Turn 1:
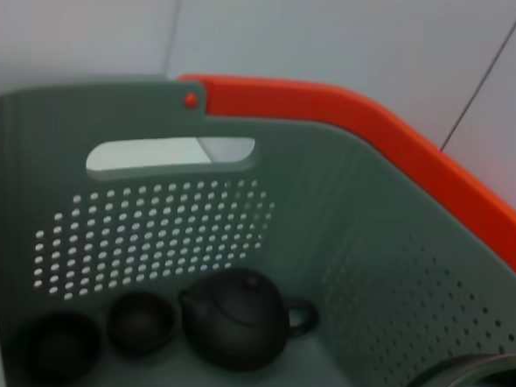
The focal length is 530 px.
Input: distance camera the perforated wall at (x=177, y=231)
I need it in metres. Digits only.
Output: 0.36
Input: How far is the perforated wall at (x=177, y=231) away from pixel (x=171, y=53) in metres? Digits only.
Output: 0.36
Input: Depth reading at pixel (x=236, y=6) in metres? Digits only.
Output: 0.55
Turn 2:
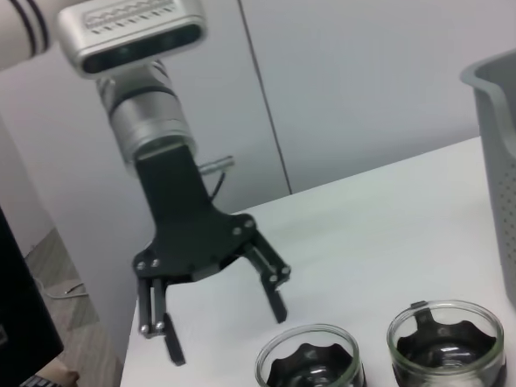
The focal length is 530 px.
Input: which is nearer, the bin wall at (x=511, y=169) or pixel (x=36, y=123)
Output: bin wall at (x=511, y=169)
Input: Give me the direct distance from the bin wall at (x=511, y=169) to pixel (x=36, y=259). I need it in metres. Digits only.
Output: 2.54
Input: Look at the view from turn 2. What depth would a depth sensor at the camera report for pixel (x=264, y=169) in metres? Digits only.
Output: 0.79
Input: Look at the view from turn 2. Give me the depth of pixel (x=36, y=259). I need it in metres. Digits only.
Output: 2.55
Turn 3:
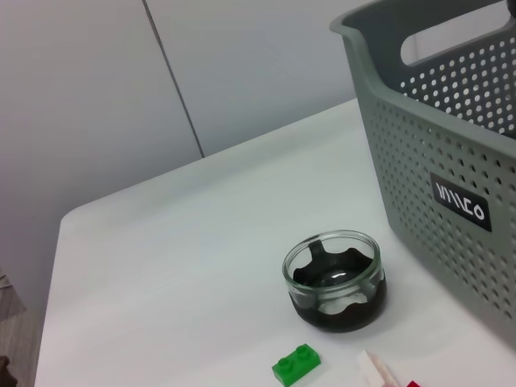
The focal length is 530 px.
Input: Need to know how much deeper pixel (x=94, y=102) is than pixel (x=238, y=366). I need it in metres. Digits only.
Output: 0.36
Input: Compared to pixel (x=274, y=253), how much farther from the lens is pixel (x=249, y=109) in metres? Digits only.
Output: 0.30
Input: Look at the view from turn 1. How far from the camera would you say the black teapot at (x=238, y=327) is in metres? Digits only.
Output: 0.36
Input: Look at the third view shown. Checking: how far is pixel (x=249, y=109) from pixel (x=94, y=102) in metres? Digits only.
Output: 0.23
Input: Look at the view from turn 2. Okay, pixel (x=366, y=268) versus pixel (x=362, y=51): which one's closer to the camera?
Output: pixel (x=366, y=268)
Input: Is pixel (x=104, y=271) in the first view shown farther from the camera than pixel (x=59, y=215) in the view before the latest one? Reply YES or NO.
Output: NO
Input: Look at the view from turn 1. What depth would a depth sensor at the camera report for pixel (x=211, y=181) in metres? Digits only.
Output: 0.35
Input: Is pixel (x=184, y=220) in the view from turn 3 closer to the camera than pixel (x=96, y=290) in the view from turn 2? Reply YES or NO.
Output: YES
